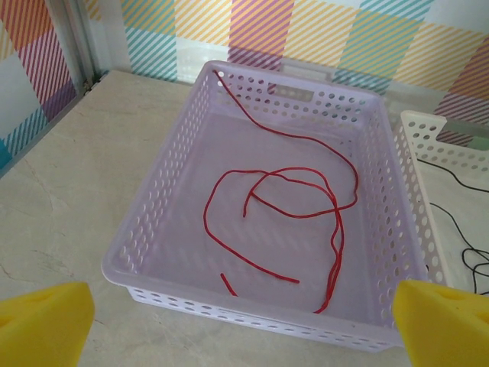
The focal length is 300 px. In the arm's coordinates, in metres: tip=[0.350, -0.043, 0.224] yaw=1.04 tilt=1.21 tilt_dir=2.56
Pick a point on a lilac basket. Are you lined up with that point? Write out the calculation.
Lilac basket: pixel (153, 222)
Spot straight below the gripper: below the image
Gap right in the image ~ -0.067 m
Gap up in the image ~ 0.143 m
Image right, in the arm's axes = (cos(yaw), sin(yaw)) = (cos(1.04), sin(1.04)) = (0.506, 0.862)
Image up, in the arm's axes = (-sin(yaw), cos(yaw)) = (-0.862, 0.506)
Move = gap right * image right + gap up * image up = -0.067 * (0.506, 0.862) + 0.143 * (-0.862, 0.506) = (-0.157, 0.015) m
New position = tip + move = (0.350, -0.043) + (-0.157, 0.015) = (0.193, -0.028) m
Distance to move = sqrt((-0.157)**2 + 0.015**2) = 0.158 m
Lined up (within 0.02 m)? 0.158 >= 0.02, so no
